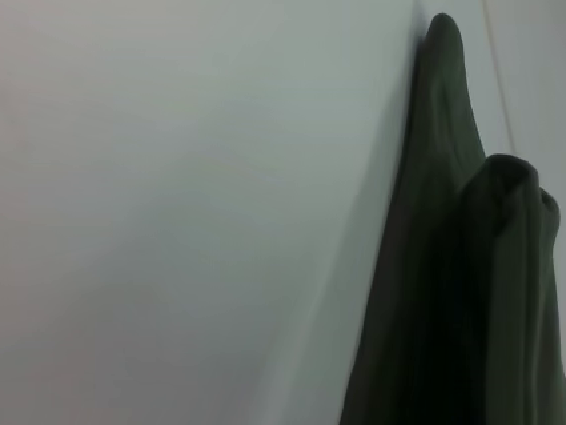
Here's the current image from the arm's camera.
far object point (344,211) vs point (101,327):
point (344,211)
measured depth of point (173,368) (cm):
14
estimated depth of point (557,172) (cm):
49
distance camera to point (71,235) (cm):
12
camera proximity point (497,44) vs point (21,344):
point (21,344)
